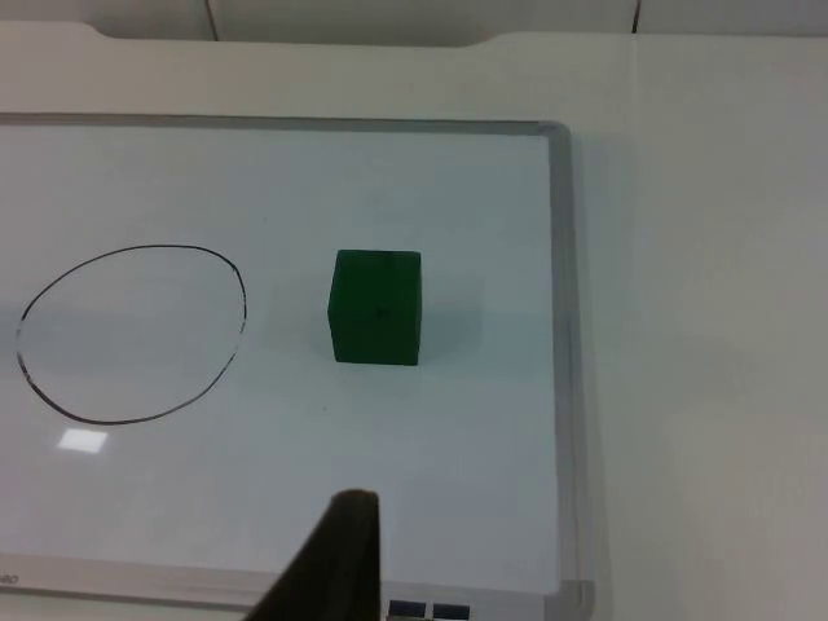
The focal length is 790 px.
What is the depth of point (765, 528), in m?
0.393
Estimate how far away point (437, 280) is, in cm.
50.8
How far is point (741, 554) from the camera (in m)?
0.385
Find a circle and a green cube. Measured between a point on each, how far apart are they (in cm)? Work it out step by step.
Circle: pixel (133, 331), depth ~ 49.2 cm
Green cube: pixel (377, 307), depth ~ 42.5 cm
Gap in the image plane ~ 15.4 cm
Depth gap = 49.2 - 42.5 = 6.7 cm
Distance = sqrt(gap in the image plane**2 + depth gap**2) = sqrt(15.4**2 + 6.7**2) = 16.8 cm
